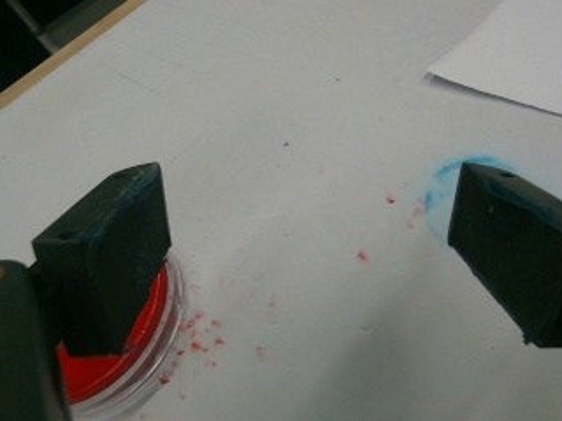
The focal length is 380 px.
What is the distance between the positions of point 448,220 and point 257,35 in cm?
20.5

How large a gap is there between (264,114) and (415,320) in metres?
0.14

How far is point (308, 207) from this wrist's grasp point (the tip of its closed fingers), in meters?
0.07

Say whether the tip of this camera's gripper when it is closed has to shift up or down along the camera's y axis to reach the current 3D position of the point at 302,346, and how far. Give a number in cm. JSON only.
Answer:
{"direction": "down", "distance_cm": 5.5}

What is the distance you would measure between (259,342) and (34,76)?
43.0 centimetres

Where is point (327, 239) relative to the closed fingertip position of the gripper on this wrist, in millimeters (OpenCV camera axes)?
(13, 17, 57)

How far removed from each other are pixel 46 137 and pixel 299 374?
10.76 inches

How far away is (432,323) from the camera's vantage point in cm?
13.1

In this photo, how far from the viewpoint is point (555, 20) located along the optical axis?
0.639ft

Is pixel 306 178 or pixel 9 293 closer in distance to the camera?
pixel 9 293

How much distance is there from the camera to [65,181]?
254 millimetres

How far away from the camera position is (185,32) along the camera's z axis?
1.063 feet

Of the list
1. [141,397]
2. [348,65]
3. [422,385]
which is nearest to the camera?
[422,385]

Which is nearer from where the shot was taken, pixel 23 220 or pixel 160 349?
pixel 160 349

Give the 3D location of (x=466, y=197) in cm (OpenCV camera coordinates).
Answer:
(4.9, -0.3, 9.8)

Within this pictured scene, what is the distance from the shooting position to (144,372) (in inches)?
5.89

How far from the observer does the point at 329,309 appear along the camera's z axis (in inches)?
5.77

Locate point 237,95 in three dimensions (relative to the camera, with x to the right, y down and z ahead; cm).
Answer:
(-2.8, -7.4, 24.7)

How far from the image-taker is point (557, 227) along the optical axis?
7.1 centimetres

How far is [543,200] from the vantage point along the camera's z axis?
3.12 inches

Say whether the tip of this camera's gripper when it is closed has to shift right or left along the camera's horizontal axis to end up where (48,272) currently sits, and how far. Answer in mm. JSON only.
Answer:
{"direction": "left", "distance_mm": 50}

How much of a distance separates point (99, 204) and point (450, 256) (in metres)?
0.12

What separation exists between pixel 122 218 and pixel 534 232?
8.6cm

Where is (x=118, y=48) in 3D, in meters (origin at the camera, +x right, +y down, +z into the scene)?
(-0.148, -0.148, 0.350)

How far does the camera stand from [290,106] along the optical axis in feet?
0.73

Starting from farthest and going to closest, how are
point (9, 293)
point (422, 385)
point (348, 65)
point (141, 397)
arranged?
point (348, 65) → point (141, 397) → point (422, 385) → point (9, 293)

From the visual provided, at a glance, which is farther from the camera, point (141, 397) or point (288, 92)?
point (288, 92)
